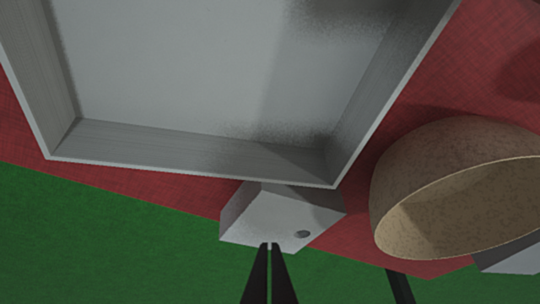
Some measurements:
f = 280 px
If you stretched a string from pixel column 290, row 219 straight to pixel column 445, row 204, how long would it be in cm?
16.7 cm
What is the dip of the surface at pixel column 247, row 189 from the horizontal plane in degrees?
90°
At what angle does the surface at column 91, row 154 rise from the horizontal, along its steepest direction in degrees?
90°
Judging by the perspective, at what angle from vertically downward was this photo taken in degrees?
46°
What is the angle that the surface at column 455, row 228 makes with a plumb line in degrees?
14°
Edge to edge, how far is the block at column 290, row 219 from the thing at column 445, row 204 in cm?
1.9 cm
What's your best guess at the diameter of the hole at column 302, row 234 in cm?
1.7 cm
